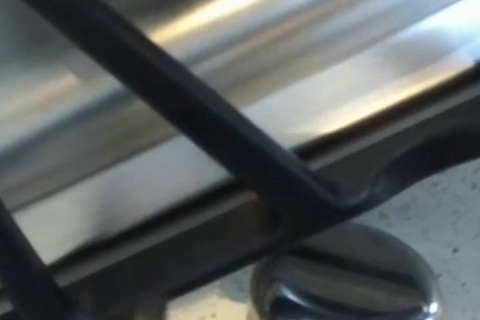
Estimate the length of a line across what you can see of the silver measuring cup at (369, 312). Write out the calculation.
Actual size ~ 5.3 cm
Edge pixels: (249, 302), (439, 318)
Size in pixels = sqrt((439 - 249)**2 + (318 - 302)**2) = 191 px
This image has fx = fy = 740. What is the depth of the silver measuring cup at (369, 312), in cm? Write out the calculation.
Distance = focal length * actual size / size in pixels = 740 * 5.3 / 191 = 20.5 cm
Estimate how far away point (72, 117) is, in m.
0.204
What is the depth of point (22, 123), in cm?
20.3
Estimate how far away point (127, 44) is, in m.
0.139
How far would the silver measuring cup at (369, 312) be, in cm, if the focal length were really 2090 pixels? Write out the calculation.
Distance = focal length * actual size / size in pixels = 2090 * 5.3 / 191 = 58.0 cm
